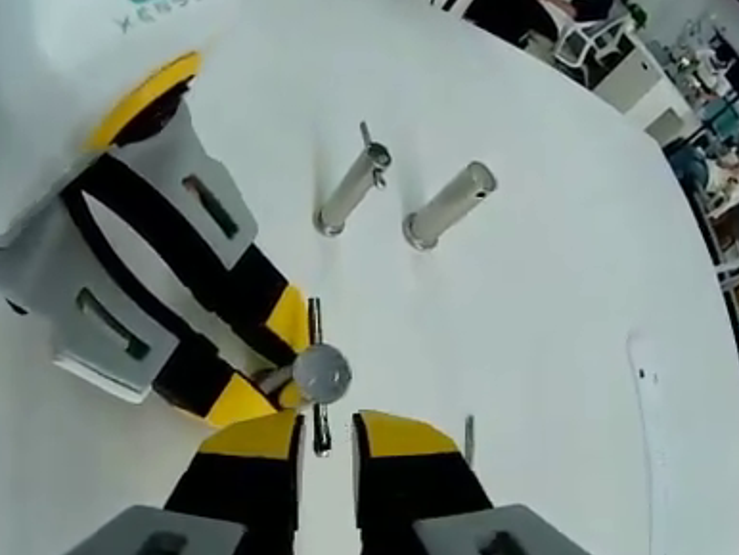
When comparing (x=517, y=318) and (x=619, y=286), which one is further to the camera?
(x=619, y=286)

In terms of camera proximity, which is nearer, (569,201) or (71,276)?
(71,276)

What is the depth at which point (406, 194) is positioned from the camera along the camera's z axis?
26.5 centimetres

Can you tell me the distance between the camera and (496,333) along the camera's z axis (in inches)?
10.05

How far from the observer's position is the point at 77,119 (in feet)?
0.141

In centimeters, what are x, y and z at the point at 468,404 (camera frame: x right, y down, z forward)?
(5.8, 7.4, 22.4)

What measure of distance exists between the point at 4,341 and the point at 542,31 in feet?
8.048

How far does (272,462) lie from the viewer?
0.273 feet

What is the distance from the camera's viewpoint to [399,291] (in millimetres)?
231

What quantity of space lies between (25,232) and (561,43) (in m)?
2.491

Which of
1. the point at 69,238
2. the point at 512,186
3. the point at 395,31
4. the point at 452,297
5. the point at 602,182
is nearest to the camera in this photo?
the point at 69,238

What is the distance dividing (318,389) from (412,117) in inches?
9.84

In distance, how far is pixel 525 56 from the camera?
51.6 centimetres

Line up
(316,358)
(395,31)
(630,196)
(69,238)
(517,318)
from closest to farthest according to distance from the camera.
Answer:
(69,238), (316,358), (517,318), (395,31), (630,196)

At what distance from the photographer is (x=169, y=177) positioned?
0.113 meters

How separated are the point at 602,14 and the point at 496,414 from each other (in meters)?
2.537

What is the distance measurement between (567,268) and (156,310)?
0.323 m

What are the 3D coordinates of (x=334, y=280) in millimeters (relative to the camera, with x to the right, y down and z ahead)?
(-18, 2, 214)

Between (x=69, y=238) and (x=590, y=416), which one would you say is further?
(x=590, y=416)

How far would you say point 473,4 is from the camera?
182.0 centimetres

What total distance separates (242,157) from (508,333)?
0.202m

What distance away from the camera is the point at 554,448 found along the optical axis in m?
0.244

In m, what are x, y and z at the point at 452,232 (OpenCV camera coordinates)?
(0.057, -0.030, 0.272)
